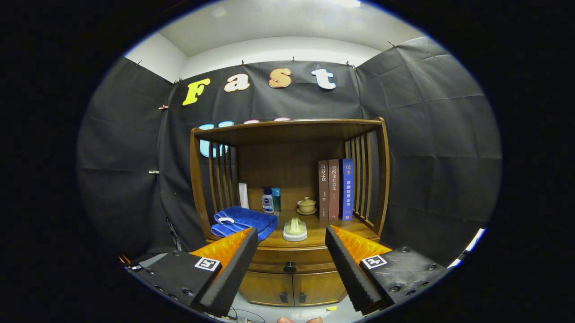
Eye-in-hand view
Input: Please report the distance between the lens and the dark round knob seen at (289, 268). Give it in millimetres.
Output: 307 mm
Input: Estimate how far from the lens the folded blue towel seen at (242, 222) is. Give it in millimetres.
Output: 412 mm
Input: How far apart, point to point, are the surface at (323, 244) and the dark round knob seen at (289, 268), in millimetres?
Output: 123 mm
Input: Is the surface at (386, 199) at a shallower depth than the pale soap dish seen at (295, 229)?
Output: Yes
